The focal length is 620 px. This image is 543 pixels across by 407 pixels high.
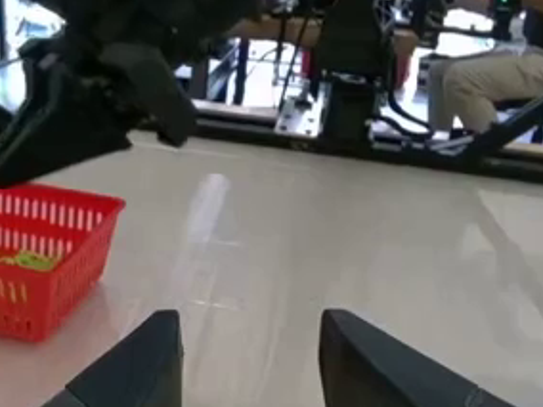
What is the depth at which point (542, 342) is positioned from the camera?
0.428 m

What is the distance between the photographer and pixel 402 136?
762 millimetres

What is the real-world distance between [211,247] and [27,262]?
0.144m

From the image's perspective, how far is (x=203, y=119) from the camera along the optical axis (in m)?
0.770

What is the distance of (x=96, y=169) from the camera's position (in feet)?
1.971

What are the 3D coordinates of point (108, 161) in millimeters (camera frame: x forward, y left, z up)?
(627, 170, 44)

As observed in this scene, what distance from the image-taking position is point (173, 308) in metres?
0.396

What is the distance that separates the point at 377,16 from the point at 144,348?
2.126 ft

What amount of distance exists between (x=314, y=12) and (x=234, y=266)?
0.366 m

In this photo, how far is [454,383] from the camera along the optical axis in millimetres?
79

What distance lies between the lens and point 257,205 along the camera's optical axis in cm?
57.3

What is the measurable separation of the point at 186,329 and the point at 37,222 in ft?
0.426

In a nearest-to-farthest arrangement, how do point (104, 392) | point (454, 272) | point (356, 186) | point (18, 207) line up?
point (104, 392), point (18, 207), point (454, 272), point (356, 186)

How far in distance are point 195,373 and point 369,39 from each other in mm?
467

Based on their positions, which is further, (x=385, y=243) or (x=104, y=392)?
(x=385, y=243)

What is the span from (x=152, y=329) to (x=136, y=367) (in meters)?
0.015

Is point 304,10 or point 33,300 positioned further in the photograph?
point 304,10

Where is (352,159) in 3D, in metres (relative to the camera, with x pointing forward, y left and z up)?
(0.737, -0.091, 0.050)

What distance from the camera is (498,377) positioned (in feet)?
1.256

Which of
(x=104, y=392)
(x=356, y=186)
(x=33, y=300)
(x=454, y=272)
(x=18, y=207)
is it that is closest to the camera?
(x=104, y=392)

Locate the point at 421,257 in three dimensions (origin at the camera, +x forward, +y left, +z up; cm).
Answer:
(52.2, -12.0, -4.4)

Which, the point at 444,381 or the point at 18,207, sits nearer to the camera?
the point at 444,381

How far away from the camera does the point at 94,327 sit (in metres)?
0.364
